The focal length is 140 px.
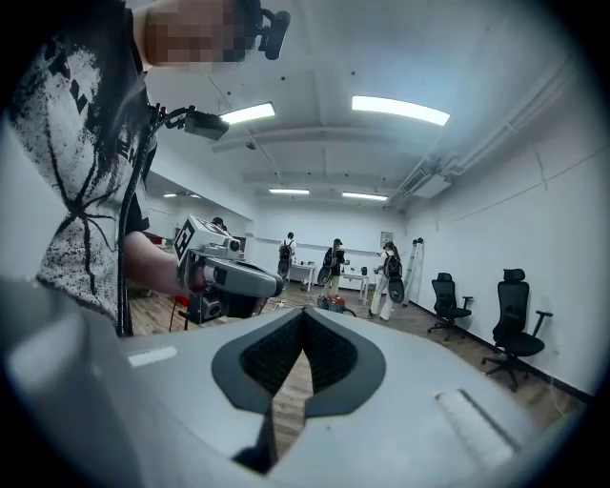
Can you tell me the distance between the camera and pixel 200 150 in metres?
2.796

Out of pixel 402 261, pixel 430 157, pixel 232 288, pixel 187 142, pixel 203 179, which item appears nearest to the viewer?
pixel 232 288

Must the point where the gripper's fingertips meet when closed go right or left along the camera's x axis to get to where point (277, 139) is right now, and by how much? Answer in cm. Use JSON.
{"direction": "left", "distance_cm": 58.7}

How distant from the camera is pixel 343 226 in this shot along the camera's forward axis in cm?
512.2

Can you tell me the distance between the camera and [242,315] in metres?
0.186

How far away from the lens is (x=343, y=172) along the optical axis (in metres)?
3.428

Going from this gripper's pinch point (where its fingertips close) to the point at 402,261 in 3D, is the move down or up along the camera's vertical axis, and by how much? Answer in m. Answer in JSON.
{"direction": "down", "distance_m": 0.748}

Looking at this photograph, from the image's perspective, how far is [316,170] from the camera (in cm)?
354.5

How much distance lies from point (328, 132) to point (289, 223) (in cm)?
357.3

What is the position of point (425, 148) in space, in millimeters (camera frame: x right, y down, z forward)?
(2287, -1741, 1992)

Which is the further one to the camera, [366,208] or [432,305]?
[366,208]

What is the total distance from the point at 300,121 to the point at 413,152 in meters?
2.291

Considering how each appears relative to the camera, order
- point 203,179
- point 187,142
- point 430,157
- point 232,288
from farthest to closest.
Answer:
point 203,179 > point 187,142 > point 430,157 > point 232,288

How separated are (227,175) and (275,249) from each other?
3019 millimetres

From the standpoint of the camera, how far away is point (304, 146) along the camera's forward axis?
280.6 cm

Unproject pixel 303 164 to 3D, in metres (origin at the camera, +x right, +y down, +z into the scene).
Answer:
(-0.064, -1.905, 3.418)

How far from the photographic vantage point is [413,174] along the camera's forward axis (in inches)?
107.93

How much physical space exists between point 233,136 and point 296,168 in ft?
5.763

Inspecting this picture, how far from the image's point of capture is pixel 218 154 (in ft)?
10.899

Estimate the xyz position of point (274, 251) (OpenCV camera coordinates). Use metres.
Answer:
(-1.172, 0.456, 5.319)

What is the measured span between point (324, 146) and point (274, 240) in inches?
146.95

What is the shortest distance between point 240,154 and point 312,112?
2237 mm

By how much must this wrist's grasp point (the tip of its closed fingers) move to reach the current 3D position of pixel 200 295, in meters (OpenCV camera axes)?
(-0.139, 0.026, 0.058)

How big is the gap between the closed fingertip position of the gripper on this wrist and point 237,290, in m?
0.092

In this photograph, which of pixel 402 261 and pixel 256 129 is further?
pixel 402 261

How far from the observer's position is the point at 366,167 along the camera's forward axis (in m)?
3.030

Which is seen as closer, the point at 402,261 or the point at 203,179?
the point at 203,179
